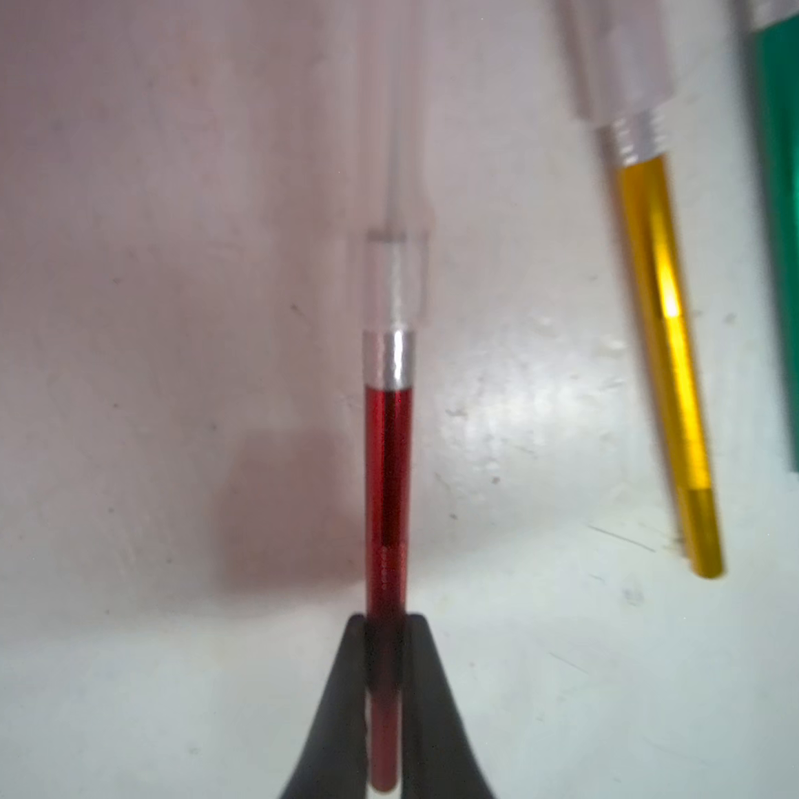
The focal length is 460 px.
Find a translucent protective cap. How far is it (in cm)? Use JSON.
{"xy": [620, 94], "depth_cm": 8.0}
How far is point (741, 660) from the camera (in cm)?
13.0
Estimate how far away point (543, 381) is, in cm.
9.9
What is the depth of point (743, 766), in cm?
14.5
